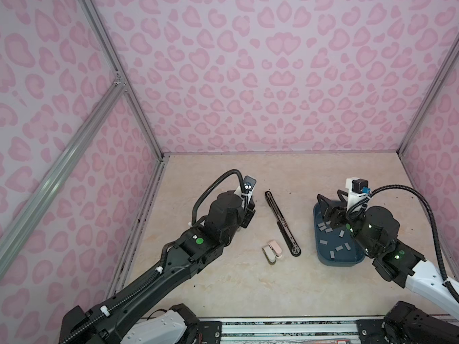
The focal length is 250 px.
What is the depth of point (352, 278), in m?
0.858
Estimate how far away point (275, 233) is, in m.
0.967
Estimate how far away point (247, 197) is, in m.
0.618
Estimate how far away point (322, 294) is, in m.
0.828
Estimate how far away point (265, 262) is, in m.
0.893
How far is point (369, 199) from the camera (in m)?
0.614
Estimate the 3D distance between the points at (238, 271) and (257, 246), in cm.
11.0
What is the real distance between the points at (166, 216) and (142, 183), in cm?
23.6
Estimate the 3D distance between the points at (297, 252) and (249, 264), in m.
0.175
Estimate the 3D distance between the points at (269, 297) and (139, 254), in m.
0.490
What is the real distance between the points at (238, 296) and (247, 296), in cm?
2.8
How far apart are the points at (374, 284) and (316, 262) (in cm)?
19.8
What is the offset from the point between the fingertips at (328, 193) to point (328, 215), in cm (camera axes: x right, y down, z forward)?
-1.9, 5.3, -7.9
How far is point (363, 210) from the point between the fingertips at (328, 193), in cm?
10.9
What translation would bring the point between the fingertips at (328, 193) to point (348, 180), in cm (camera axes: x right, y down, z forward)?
2.7, -3.9, -10.2
